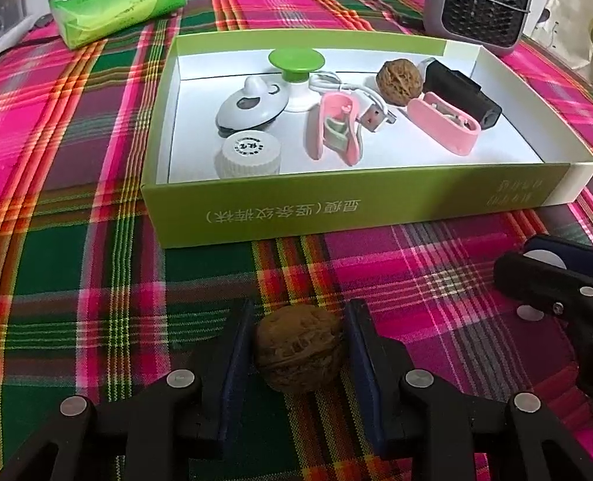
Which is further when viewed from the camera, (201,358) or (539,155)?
(539,155)

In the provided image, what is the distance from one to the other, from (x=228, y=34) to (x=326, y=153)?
10.8cm

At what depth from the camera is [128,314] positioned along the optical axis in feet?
0.413

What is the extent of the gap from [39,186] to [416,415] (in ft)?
0.662

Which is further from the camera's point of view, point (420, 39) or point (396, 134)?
point (420, 39)

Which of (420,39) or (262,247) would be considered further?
(420,39)

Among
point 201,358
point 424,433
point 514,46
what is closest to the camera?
point 424,433

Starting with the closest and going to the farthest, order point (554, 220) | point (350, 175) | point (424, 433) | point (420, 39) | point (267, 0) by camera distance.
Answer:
point (424, 433) < point (350, 175) < point (554, 220) < point (420, 39) < point (267, 0)

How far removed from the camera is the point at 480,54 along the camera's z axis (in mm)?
240

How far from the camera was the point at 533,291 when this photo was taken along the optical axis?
0.118 m

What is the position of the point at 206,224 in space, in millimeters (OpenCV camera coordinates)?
(-34, -6, 134)

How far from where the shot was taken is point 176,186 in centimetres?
11.5

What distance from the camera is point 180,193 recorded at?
4.64 inches

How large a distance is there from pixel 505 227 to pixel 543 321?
0.055 metres

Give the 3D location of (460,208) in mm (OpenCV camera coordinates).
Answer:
(77, -14, 158)

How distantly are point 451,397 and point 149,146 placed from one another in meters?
0.128

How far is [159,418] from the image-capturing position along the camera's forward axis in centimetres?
6.5

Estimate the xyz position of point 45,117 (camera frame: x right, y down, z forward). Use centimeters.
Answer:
(-17.8, -8.4, 20.0)

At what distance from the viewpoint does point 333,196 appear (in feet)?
0.440

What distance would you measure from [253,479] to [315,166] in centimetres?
14.2

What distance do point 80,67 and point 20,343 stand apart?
239mm

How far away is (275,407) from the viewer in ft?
0.365

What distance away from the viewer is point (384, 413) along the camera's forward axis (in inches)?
2.83
